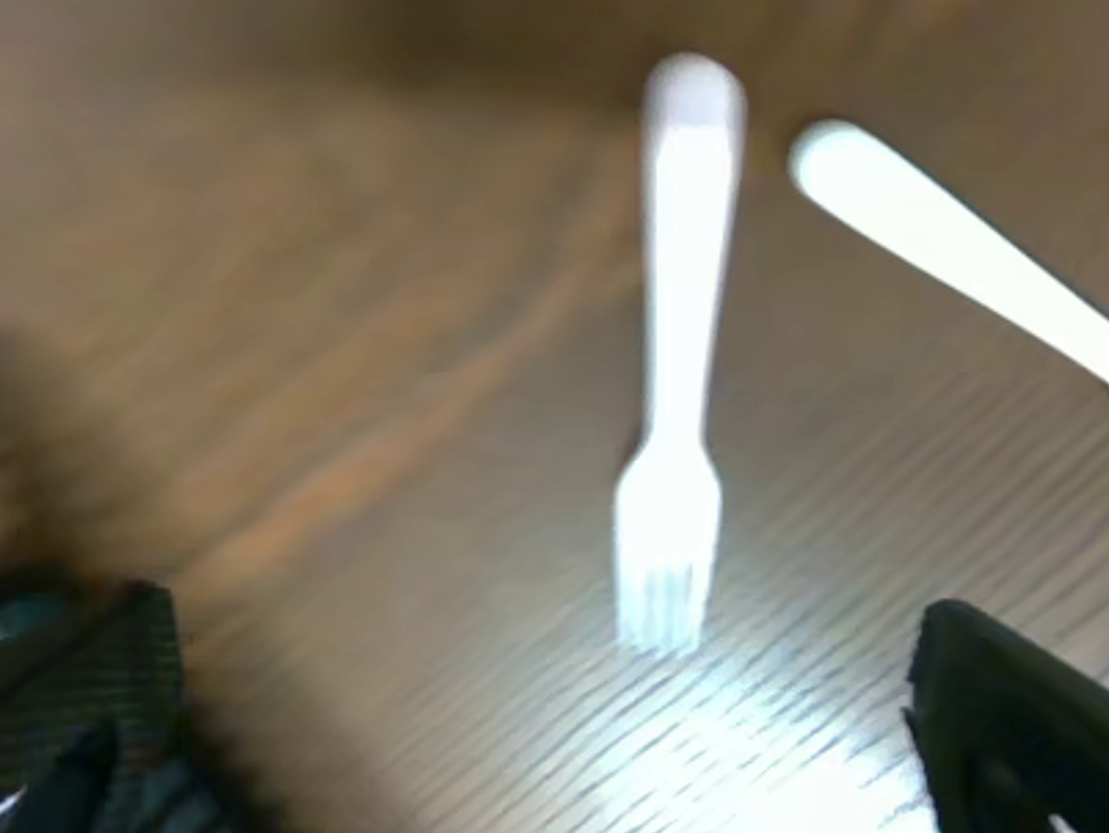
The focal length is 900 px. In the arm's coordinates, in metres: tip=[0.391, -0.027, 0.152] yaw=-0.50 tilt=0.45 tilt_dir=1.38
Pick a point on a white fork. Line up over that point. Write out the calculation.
White fork: pixel (666, 495)
Going straight down, the gripper lands at: (623, 459)
Gap right in the image: about 0.012 m
Gap up in the image: about -0.009 m
Image right, in the arm's axes = (cos(yaw), sin(yaw)) = (cos(-0.50), sin(-0.50)) = (0.878, -0.479)
Image up, in the arm's axes = (-sin(yaw), cos(yaw)) = (0.479, 0.878)
Move = gap right * image right + gap up * image up = 0.012 * (0.878, -0.479) + (-0.009) * (0.479, 0.878) = (0.006, -0.014) m
Target = tip + move = (0.391, -0.027) + (0.006, -0.014) = (0.397, -0.041) m
Distance to move = sqrt(0.006^2 + (-0.014)^2) = 0.015 m
Lined up before the move (within 0.02 m)? 0.015 < 0.02, so yes
